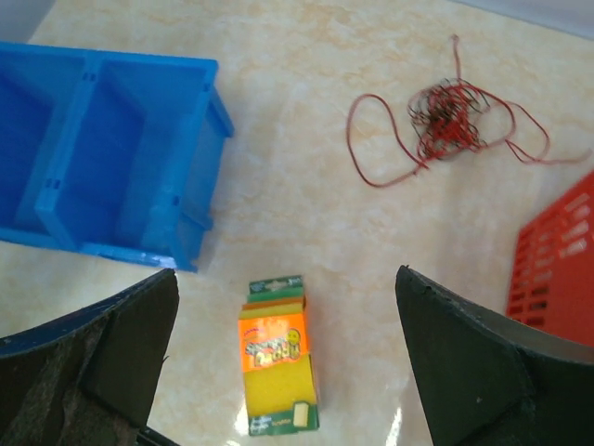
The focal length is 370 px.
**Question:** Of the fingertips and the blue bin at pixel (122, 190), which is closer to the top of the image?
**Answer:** the blue bin at pixel (122, 190)

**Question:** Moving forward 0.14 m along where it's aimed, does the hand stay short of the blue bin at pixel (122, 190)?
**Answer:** yes

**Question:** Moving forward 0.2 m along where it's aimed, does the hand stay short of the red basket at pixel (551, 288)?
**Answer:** no

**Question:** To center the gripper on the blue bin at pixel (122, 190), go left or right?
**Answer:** left

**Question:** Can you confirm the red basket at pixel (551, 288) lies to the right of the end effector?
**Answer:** yes

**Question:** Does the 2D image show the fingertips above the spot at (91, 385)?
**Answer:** yes

